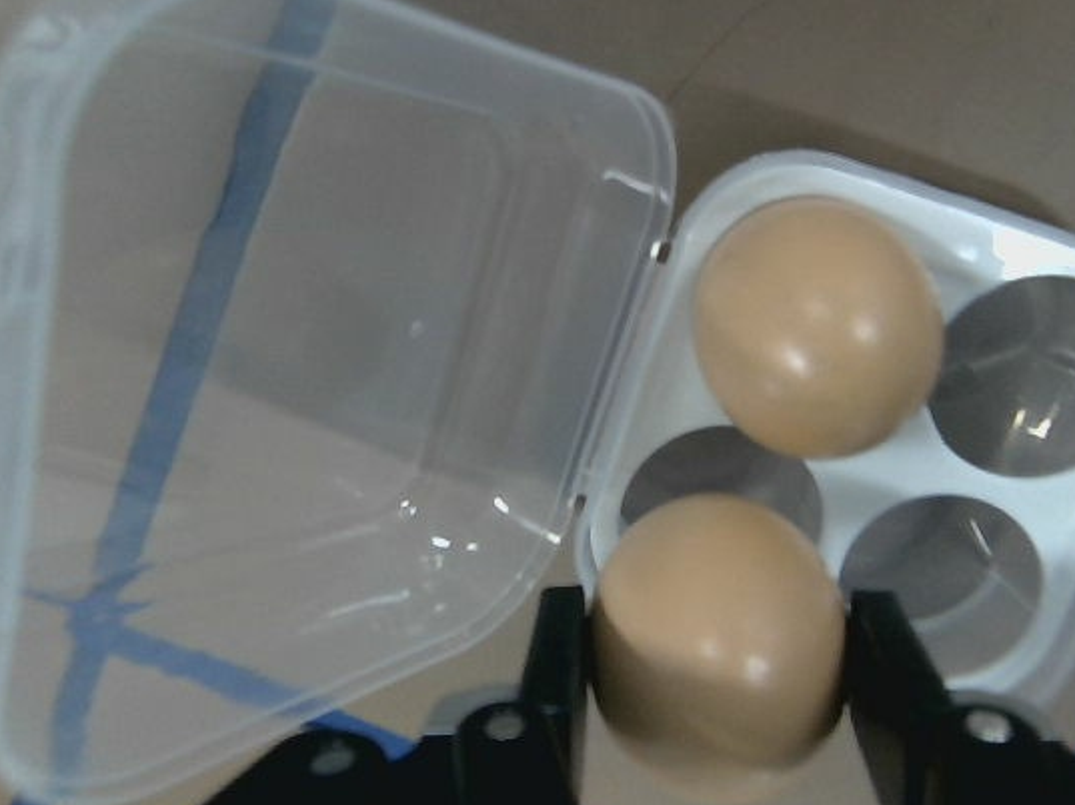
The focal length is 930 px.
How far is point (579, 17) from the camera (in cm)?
18.8
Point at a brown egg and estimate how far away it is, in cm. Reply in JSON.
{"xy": [715, 651], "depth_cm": 13.4}
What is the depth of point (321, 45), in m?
0.19
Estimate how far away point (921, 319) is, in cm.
15.3
